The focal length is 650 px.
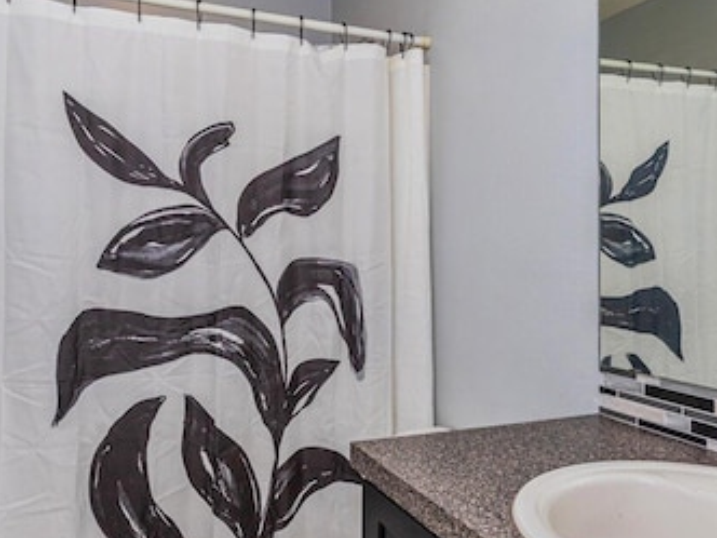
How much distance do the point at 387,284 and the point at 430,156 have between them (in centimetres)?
41

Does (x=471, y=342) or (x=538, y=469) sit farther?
(x=471, y=342)

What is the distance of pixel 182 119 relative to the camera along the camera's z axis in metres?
1.69

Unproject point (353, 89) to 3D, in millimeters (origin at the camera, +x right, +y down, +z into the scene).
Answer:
(-17, -525, 1884)

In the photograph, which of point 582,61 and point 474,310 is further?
point 474,310

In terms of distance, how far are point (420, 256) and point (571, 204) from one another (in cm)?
57

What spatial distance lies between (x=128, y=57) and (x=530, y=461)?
4.43 ft

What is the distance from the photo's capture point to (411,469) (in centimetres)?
103

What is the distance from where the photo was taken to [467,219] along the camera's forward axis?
5.86ft

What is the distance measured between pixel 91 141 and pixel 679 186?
1.35m

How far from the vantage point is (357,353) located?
1.88 meters

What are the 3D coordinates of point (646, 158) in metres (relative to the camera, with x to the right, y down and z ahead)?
(0.58, -0.22, 1.30)

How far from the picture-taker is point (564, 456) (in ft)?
3.62

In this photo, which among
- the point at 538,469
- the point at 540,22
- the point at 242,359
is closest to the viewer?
the point at 538,469

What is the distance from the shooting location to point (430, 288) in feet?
6.35

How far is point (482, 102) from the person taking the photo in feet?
5.61

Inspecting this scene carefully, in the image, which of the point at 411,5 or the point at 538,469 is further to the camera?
the point at 411,5

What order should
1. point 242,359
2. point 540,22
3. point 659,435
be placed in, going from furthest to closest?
point 242,359 → point 540,22 → point 659,435

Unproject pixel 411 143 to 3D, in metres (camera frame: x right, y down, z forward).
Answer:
(0.16, -0.38, 1.93)

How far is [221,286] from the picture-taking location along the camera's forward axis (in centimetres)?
174

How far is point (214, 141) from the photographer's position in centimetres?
172

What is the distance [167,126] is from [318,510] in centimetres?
116

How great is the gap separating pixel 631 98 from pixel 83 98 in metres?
1.28
